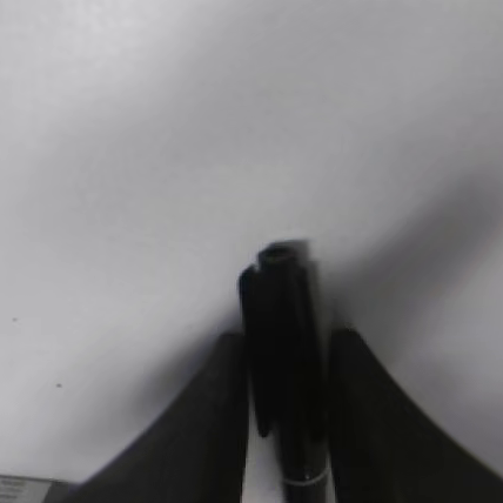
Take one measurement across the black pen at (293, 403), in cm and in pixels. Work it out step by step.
True span ~ 1.4 cm
Edges: (256, 409), (324, 399)
Apparent span = sqrt((324 - 256)**2 + (409 - 399)**2) = 69 px
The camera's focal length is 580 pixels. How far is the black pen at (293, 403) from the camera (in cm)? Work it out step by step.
Distance = focal length * true span / apparent span = 580 * 1.4 / 69 = 11.8 cm
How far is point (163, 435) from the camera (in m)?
0.081
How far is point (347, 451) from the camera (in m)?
0.098
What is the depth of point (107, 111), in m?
0.097
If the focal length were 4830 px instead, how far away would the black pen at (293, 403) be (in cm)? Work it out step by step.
Distance = focal length * true span / apparent span = 4830 * 1.4 / 69 = 98.0 cm
